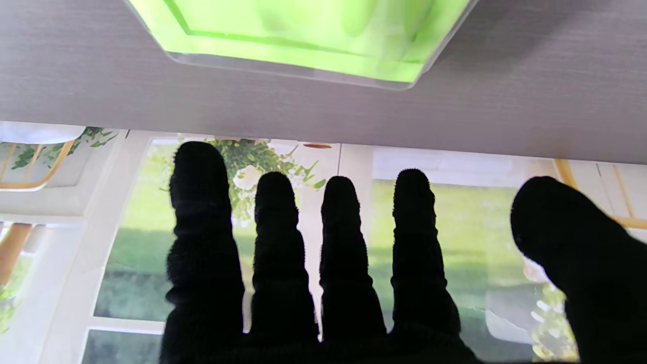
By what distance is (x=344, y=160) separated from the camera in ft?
1.073

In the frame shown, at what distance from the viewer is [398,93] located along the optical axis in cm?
19.0

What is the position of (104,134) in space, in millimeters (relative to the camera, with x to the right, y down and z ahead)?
(-317, -63, 384)

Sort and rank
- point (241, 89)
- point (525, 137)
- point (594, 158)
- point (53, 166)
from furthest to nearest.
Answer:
point (53, 166) → point (594, 158) → point (525, 137) → point (241, 89)

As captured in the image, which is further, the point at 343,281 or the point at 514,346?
the point at 514,346

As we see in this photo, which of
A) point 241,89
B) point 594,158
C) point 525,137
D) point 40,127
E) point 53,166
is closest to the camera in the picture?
point 241,89

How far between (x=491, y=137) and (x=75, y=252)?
495 mm

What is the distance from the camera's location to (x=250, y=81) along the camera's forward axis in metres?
0.195

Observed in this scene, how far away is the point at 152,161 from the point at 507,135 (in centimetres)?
40.3

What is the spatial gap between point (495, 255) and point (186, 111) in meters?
0.327

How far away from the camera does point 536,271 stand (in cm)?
26.1

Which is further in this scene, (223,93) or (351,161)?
(351,161)

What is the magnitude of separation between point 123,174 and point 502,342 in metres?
0.472

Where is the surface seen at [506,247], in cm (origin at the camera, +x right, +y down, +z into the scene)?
(17.6, 6.8, 27.4)

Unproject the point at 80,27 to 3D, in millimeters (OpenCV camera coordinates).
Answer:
(-142, -87, 154)

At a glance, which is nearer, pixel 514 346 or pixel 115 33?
pixel 115 33

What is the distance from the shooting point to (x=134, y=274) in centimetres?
31.9

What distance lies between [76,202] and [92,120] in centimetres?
14.6

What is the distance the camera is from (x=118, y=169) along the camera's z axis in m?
0.365

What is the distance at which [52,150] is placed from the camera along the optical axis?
15.89 inches

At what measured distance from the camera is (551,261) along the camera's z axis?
63mm

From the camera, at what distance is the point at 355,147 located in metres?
0.328

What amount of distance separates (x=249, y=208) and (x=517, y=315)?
292 mm
